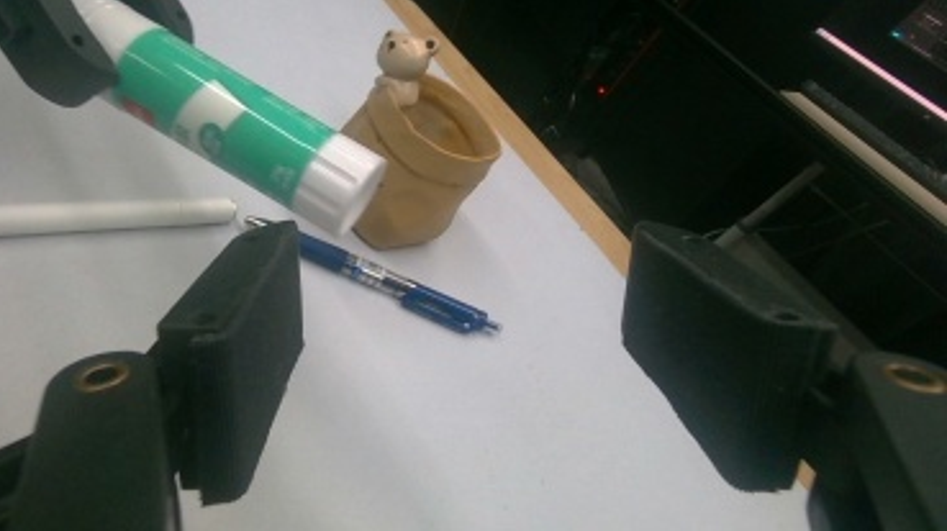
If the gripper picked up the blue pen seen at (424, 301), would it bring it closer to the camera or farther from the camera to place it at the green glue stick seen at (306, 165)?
closer
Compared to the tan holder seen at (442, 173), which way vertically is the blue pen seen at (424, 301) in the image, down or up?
down
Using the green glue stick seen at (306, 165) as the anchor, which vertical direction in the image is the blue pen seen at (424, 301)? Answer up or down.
down
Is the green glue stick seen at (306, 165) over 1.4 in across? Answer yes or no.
no
